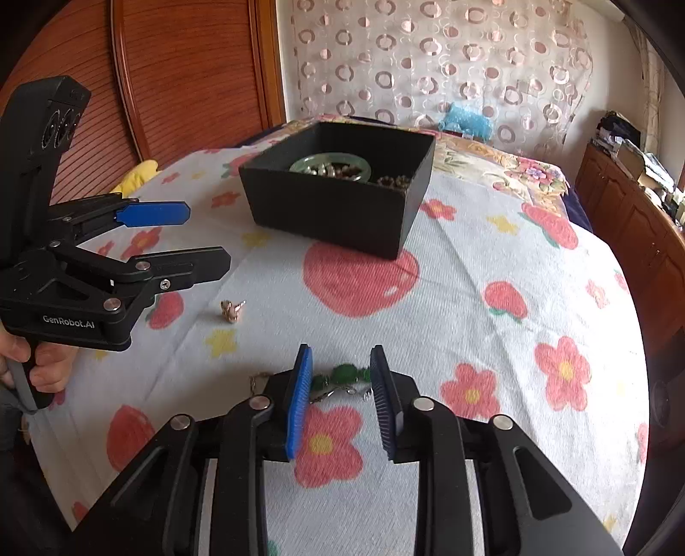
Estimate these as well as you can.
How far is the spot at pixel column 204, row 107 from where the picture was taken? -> Around 0.776 meters.
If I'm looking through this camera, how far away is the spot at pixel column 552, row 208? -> About 0.729 meters.
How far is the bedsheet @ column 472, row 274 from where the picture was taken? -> Estimated at 0.171 meters.
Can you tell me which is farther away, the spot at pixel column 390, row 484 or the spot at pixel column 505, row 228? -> The spot at pixel column 505, row 228, it's more distant.
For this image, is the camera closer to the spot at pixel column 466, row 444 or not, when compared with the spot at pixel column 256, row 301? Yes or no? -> yes
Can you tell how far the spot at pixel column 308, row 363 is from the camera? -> Depth: 0.112 meters.
